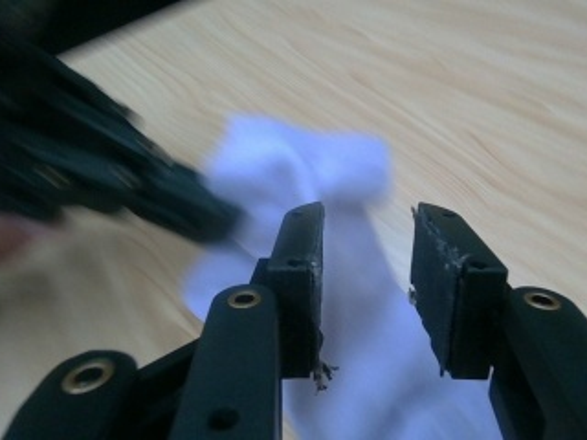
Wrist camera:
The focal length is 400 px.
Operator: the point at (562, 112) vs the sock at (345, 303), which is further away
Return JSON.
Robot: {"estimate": "point at (562, 112)"}
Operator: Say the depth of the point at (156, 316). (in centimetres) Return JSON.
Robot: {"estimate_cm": 22.4}
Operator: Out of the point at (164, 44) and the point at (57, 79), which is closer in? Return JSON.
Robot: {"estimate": "point at (57, 79)"}
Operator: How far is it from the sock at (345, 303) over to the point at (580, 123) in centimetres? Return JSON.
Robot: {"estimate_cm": 20.9}
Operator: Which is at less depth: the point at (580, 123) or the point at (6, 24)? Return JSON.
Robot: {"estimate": "point at (6, 24)"}
